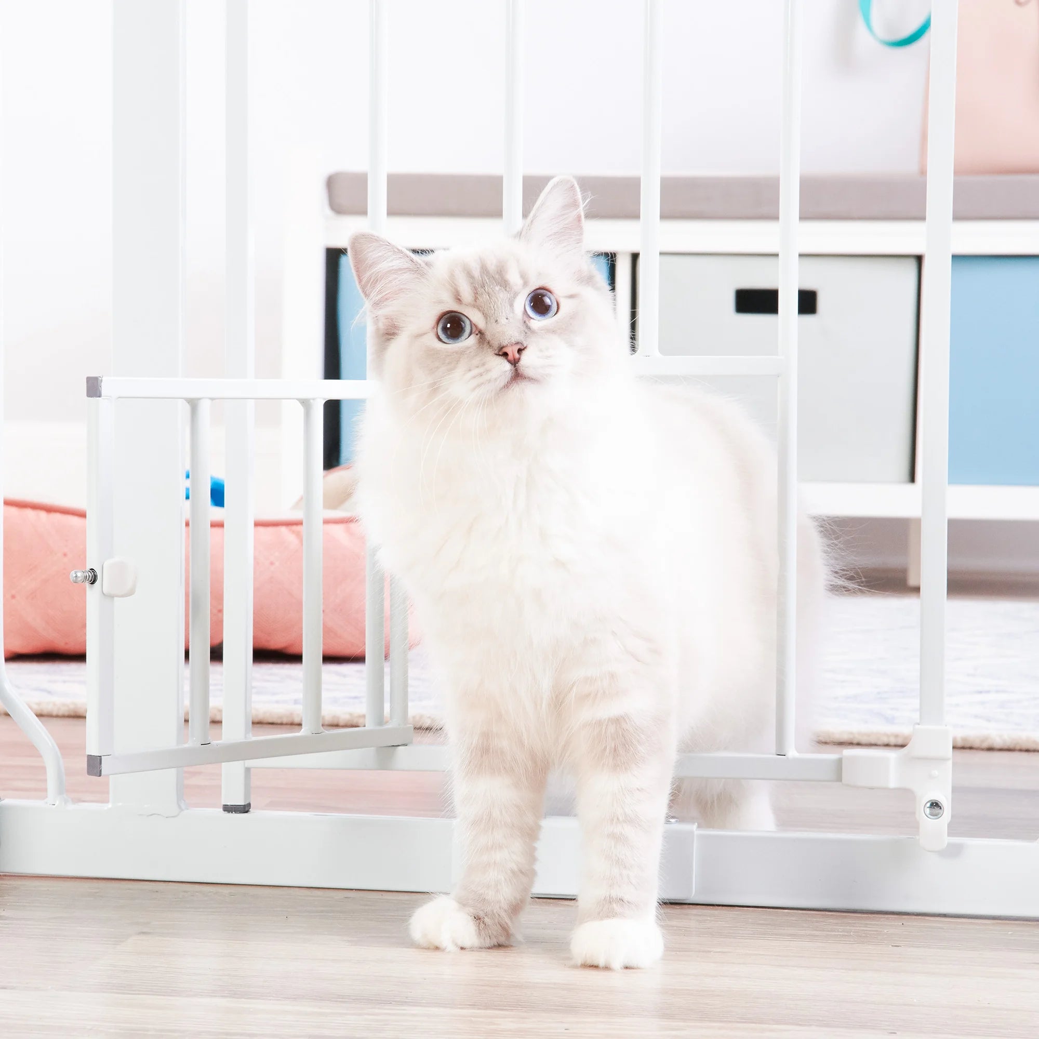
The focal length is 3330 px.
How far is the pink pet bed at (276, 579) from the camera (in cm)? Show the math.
Endpoints: (4, 579), (365, 579)
Physical size: about 25.6 cm
Apparent size = 365 - 4 = 361 px
Distance = focal length * physical size / apparent size = 3330 * 25.6 / 361 = 236.1 cm
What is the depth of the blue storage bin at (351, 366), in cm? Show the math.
Endpoints: (325, 288), (613, 288)
Physical size: about 26.6 cm
Apparent size = 613 - 325 = 288 px
Distance = focal length * physical size / apparent size = 3330 * 26.6 / 288 = 307.6 cm
